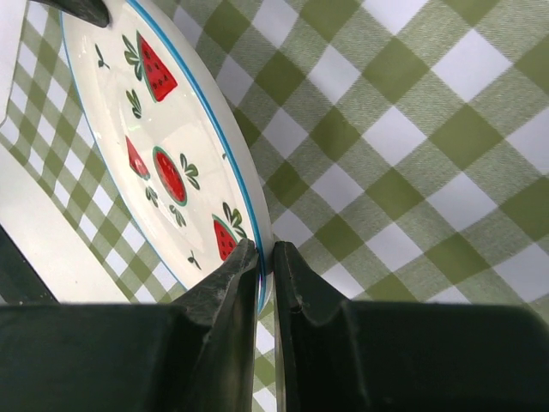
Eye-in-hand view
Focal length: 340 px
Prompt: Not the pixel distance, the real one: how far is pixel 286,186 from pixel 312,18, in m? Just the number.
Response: 0.101

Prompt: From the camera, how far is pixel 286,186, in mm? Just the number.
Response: 228

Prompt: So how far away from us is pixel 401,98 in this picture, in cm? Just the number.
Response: 17.7

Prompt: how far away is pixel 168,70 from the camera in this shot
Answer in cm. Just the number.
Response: 14.8

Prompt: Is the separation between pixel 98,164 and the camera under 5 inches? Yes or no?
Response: no

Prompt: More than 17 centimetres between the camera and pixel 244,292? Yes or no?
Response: no

